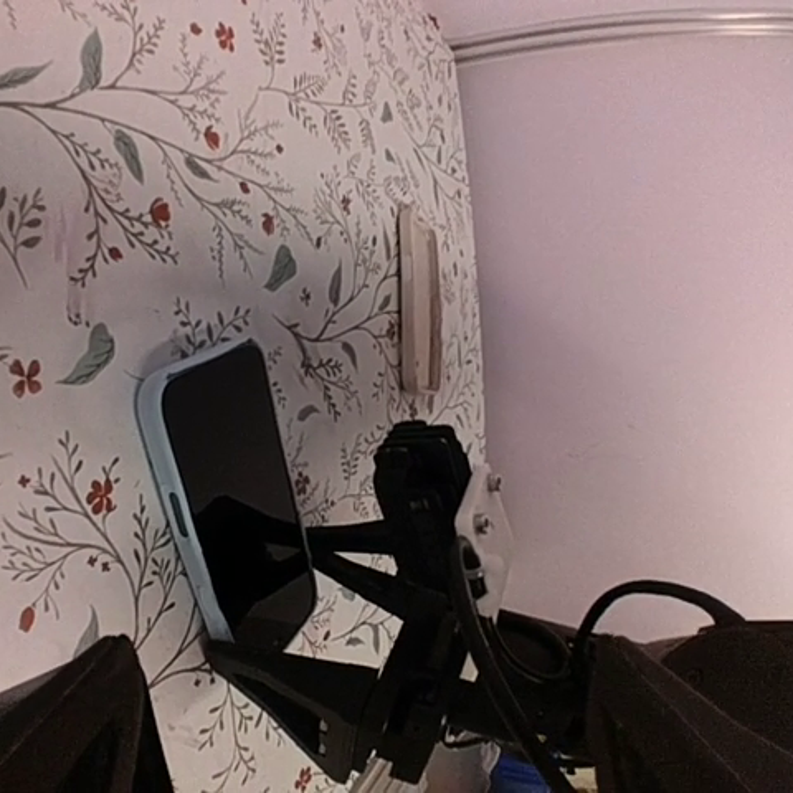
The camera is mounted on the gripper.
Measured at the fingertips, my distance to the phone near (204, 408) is 14.4 cm.
